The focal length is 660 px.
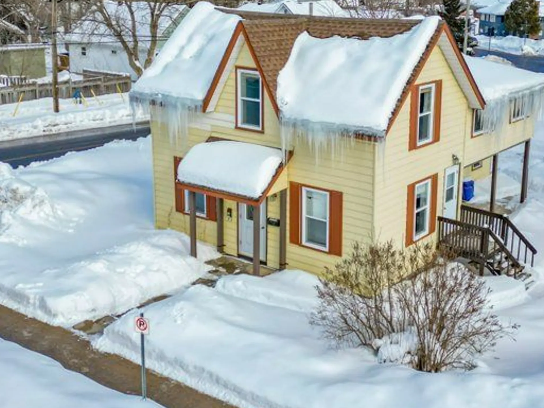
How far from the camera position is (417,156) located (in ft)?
53.1

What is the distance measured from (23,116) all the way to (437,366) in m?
31.0

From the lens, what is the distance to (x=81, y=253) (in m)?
17.3

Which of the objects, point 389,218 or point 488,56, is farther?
point 488,56

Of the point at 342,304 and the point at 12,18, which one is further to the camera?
the point at 12,18

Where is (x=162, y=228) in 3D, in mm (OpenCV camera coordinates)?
(-3029, 643, 18969)

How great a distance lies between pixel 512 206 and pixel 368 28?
942 centimetres

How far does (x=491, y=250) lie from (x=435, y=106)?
398cm

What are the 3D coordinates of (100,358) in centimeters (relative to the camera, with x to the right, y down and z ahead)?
(-316, 282, 1294)

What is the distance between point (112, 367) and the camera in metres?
12.6

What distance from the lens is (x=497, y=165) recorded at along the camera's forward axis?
21.6 metres

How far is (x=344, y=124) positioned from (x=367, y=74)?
150 centimetres

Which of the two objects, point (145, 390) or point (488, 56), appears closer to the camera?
point (145, 390)

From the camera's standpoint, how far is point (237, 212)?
17.2 meters

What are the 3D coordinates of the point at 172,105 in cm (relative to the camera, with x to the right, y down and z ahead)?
(-262, -263, 1756)

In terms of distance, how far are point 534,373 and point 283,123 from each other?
751 centimetres

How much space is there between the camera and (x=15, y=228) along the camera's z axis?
18.3 m

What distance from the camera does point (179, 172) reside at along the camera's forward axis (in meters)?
16.6

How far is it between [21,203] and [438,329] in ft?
41.3

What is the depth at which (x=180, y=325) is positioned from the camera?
1293cm

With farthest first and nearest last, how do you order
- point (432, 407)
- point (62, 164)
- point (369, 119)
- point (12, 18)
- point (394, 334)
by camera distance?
point (12, 18) > point (62, 164) > point (369, 119) > point (394, 334) > point (432, 407)

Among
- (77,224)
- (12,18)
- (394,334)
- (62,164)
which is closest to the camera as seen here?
(394,334)

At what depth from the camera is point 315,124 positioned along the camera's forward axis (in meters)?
14.8
